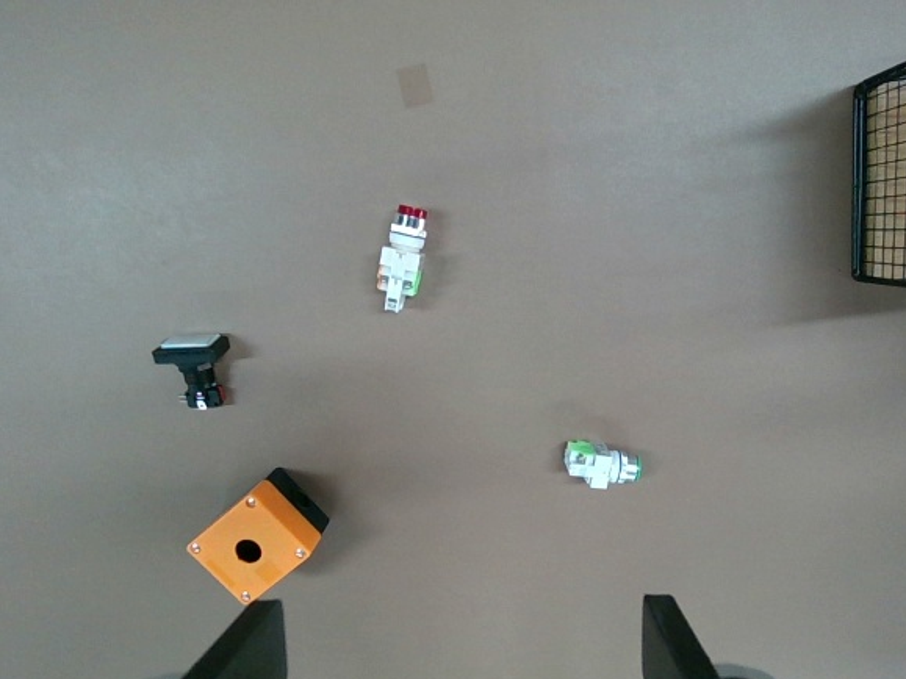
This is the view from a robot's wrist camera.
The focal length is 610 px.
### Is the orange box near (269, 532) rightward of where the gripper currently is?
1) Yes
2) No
2

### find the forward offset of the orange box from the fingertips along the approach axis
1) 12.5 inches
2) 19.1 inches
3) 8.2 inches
1

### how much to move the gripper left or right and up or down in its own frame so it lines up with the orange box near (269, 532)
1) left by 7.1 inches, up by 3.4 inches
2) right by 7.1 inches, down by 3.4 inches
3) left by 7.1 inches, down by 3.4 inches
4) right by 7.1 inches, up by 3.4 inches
3

